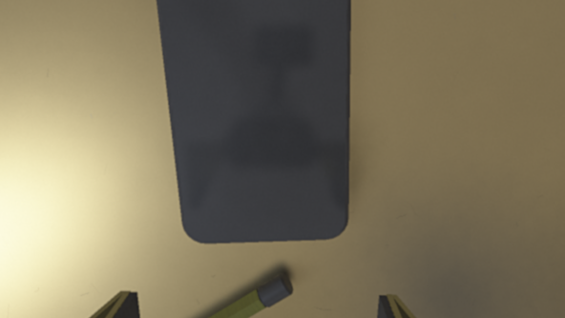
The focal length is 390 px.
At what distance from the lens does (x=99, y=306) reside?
19.4 centimetres

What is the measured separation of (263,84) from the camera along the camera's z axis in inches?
6.18

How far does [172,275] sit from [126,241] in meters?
0.027

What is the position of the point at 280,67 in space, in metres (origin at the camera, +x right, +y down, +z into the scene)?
(-0.001, -0.036, 0.155)

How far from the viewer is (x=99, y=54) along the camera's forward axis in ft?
0.532

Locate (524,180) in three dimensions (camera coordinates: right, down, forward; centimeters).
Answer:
(10.9, 1.0, 17.6)

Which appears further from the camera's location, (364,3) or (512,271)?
(512,271)

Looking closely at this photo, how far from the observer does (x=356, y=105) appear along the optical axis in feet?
0.549

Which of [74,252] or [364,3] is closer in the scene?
[364,3]

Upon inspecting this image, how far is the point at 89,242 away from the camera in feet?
0.606

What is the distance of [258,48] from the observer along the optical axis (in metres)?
0.153

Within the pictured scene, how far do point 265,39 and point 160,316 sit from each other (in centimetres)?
14.2

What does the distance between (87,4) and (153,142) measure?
60 millimetres

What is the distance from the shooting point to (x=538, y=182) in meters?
0.176

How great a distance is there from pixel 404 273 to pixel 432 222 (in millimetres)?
29

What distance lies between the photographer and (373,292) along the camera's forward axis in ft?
0.628
